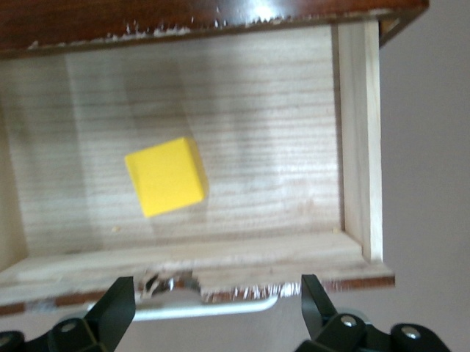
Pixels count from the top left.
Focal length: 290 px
Prompt: What is the projected distance from the fingertips to the small bright yellow cube located at (164, 177) along the approach direction?
Response: For the fingertips to be even with the small bright yellow cube located at (164, 177), the arm must advance 0.054 meters.

Prompt: Calculate the gripper-frame translation, excluding approach, that aligns the gripper with the small bright yellow cube located at (164, 177).
Response: To center the small bright yellow cube located at (164, 177) on the tool axis, the gripper moves 0.042 meters to the left and 0.054 meters up.

